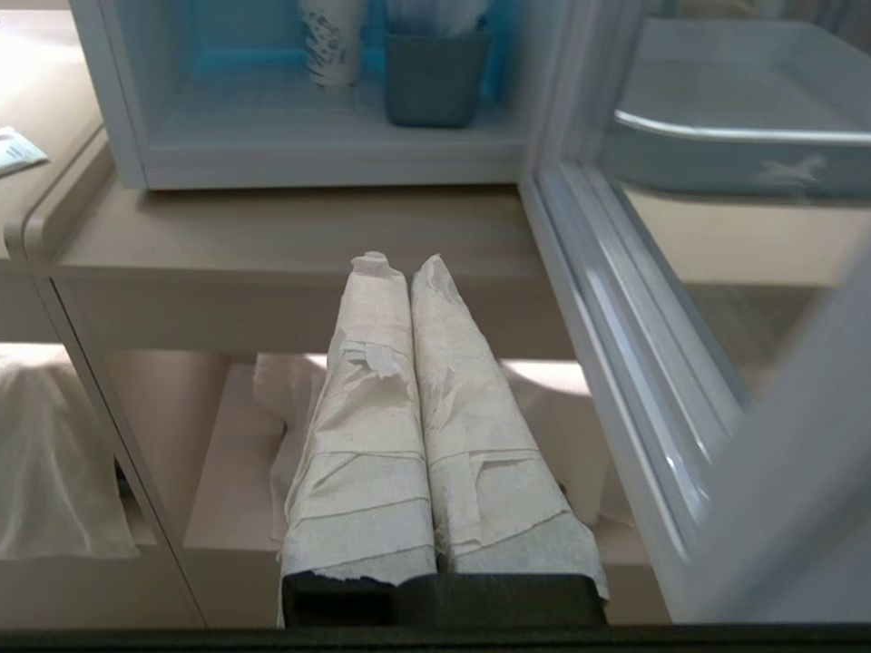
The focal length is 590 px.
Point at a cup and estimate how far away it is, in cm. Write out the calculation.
Pixel: (338, 60)
Edge pixels: (305, 43), (362, 43)
Span in pixels = 362 - 305 = 57 px
True span ≈ 5.3 cm
Distance from the camera = focal length × true span / span in pixels = 590 × 5.3 / 57 = 54.9 cm
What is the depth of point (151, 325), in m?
0.510
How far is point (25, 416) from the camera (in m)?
0.770
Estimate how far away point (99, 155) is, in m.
0.543
